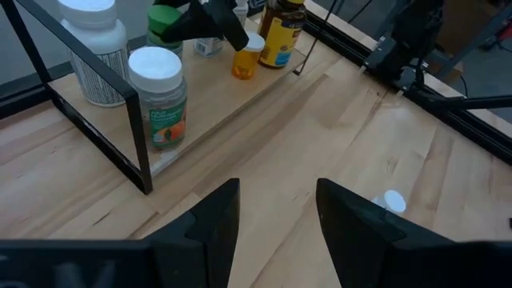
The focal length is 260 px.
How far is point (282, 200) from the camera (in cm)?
38.9
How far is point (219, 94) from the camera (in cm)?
41.4
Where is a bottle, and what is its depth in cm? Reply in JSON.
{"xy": [157, 78], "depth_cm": 24.3}
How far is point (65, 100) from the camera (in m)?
0.339
